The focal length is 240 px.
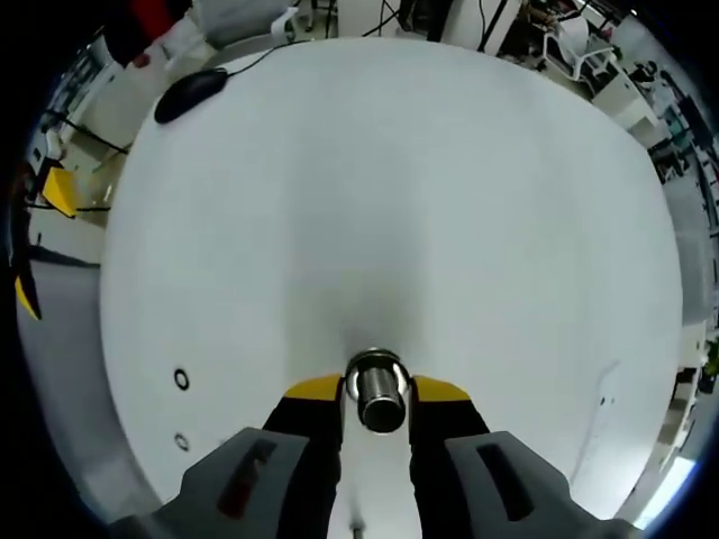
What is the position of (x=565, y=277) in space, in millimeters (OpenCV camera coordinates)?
(176, 3, 160)

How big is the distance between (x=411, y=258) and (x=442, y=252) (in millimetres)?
22

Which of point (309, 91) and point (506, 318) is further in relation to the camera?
point (309, 91)

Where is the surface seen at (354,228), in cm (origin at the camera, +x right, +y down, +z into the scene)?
(-0.9, -3.1, 15.8)

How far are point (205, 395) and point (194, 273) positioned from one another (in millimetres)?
97

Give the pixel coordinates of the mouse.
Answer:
[190,93]

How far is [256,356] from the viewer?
0.14 metres

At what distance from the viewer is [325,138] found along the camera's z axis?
0.548 feet

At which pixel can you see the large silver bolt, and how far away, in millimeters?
(376, 395), 85 millimeters

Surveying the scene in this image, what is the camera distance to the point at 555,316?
0.509 ft

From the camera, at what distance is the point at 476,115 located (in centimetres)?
17.8

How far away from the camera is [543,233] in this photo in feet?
0.54

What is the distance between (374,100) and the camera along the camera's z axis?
175 millimetres

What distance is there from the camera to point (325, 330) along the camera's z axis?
0.487ft

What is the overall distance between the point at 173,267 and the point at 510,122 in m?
0.35

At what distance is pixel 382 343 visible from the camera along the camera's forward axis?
14.9 cm

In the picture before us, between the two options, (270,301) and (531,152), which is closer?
(270,301)

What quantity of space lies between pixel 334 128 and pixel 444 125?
3.78 inches

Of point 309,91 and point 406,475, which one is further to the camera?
point 309,91
